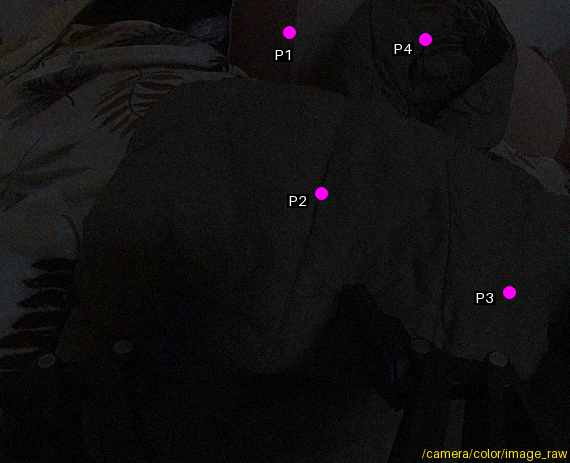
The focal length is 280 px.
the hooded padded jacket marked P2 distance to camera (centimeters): 13.3
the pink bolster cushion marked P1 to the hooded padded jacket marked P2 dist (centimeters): 34.1
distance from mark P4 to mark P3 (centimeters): 34.3
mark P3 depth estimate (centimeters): 11.8
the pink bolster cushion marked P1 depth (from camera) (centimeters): 34.0
